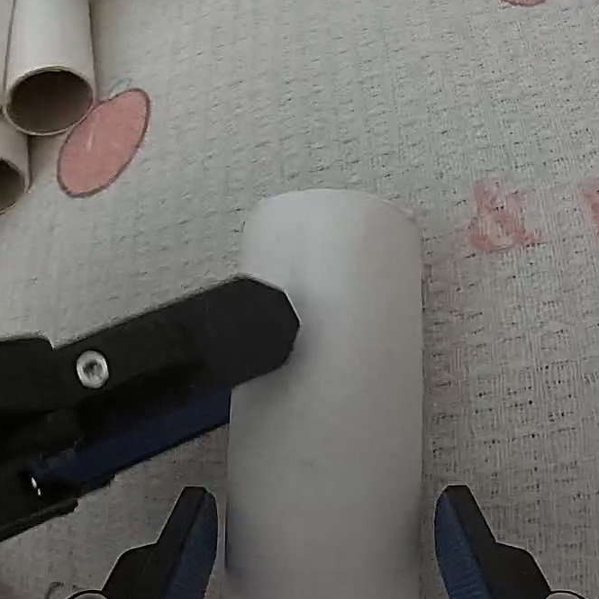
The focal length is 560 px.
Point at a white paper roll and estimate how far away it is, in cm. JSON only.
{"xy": [325, 439], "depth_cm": 10.5}
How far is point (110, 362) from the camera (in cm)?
8.6
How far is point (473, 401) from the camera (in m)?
0.134
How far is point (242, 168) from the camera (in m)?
0.177
